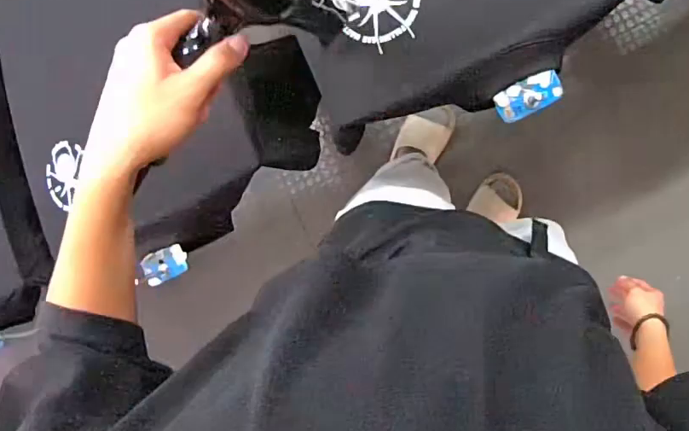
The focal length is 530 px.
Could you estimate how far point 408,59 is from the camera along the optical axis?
54.8cm

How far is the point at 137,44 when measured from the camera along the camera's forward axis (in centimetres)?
30.9

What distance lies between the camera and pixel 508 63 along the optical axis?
0.527 metres

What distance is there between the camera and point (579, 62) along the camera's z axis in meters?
1.257

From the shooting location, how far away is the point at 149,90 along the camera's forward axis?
306mm

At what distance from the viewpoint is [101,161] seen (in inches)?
11.97

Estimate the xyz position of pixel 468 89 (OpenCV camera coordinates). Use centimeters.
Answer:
(13.4, -13.5, 54.8)

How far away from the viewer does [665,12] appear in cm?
109.5

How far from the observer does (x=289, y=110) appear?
65.5 cm

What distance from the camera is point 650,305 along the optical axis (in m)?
0.600
